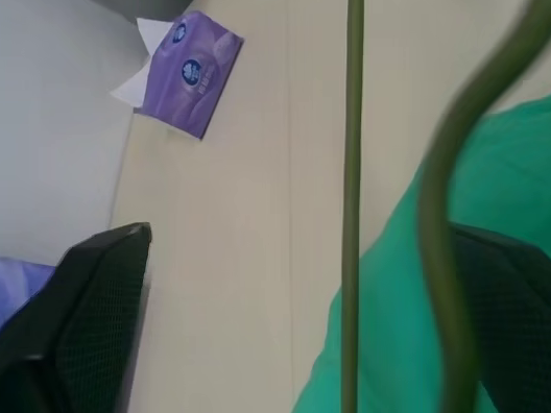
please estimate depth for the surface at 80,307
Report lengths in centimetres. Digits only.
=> 6
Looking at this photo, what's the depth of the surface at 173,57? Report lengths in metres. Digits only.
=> 0.40
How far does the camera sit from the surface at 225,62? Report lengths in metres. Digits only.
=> 0.42
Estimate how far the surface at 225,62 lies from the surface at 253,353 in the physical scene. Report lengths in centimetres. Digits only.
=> 29
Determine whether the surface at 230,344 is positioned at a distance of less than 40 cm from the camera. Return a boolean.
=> true
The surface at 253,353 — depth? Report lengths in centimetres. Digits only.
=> 27
